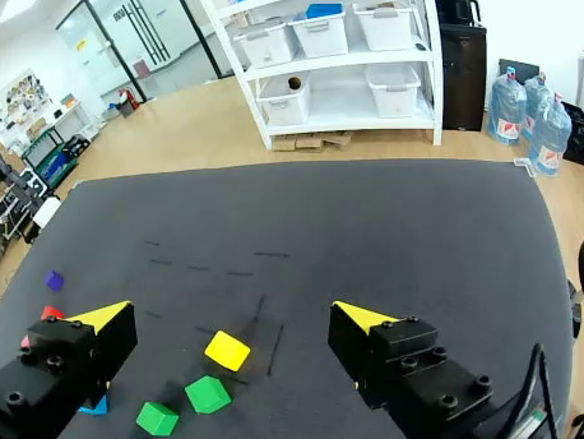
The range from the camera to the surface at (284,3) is 1.3 m.
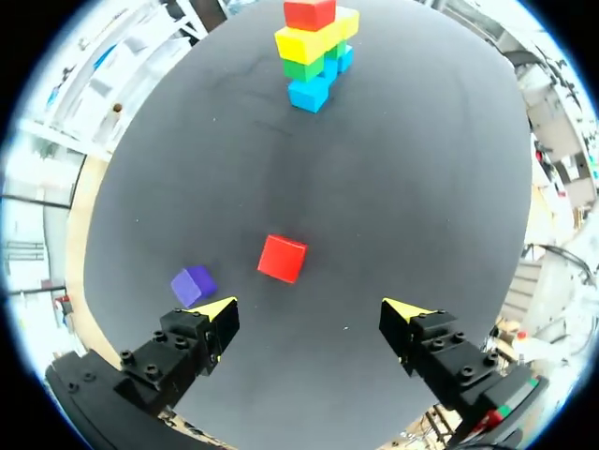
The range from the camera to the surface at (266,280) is 0.2 m.
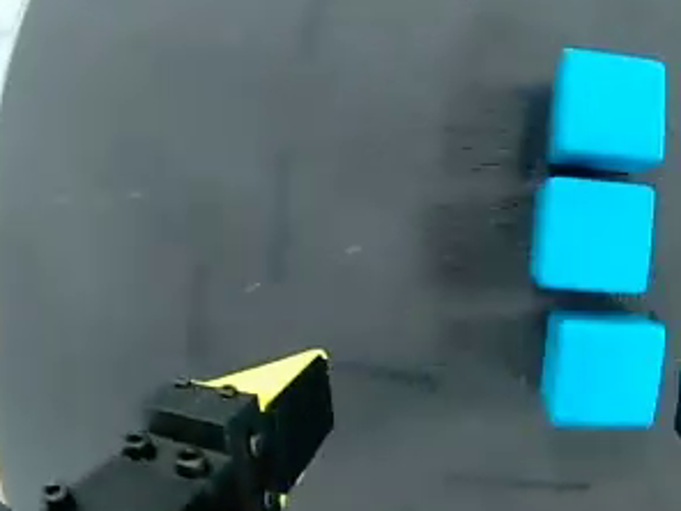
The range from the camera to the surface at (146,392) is 0.2 m.
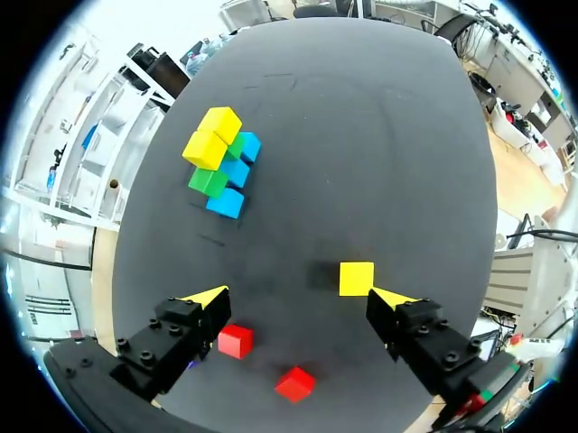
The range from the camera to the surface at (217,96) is 0.3 m.
